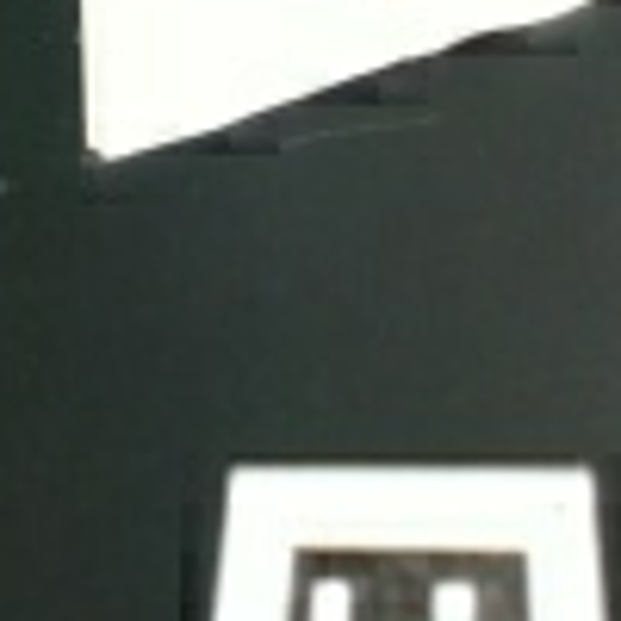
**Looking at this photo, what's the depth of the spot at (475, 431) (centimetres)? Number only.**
12.7

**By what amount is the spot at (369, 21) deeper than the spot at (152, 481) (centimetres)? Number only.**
4.4

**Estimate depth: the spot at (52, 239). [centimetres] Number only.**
15.2

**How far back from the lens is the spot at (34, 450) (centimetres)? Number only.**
13.2

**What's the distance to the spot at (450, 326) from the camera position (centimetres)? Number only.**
13.5

